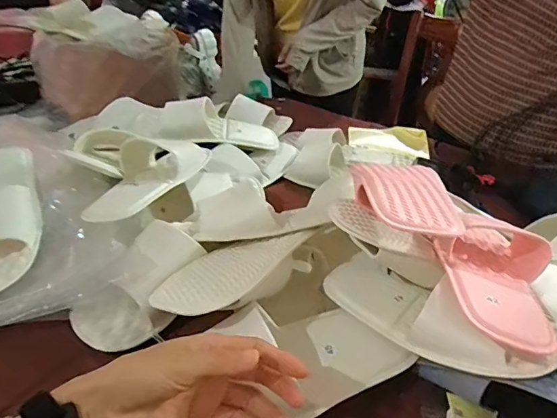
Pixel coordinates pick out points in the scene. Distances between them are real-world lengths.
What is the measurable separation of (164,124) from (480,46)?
646mm

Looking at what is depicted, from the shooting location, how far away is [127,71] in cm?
100.5

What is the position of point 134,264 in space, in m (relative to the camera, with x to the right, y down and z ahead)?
(-0.146, 0.056, 0.478)

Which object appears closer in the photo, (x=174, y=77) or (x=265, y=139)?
(x=265, y=139)

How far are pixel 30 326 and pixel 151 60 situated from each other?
2.346ft

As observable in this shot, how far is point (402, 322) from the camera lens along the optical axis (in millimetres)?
445

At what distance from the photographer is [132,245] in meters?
0.53

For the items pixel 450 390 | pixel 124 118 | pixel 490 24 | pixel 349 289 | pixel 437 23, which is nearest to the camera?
pixel 450 390

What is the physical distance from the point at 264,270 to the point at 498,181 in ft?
1.81

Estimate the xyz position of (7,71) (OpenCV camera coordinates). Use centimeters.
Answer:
(-65.8, -33.5, 116.1)

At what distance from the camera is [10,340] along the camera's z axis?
0.46 m

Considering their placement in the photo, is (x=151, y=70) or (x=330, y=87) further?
(x=330, y=87)

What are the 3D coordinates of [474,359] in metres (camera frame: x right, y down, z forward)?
(0.169, 0.129, 0.387)

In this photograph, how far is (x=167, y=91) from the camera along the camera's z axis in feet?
3.71

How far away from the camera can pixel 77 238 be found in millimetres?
521

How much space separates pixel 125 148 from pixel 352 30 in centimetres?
86.7

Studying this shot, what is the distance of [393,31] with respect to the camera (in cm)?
270.8

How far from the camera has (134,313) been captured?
49.5 cm

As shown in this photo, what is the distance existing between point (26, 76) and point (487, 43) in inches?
42.44

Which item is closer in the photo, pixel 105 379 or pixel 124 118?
pixel 105 379

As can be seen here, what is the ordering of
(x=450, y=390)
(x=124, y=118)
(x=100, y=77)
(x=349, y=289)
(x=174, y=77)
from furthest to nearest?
(x=174, y=77) > (x=100, y=77) > (x=124, y=118) > (x=349, y=289) > (x=450, y=390)

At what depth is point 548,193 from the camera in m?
0.75

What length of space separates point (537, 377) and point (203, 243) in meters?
0.33
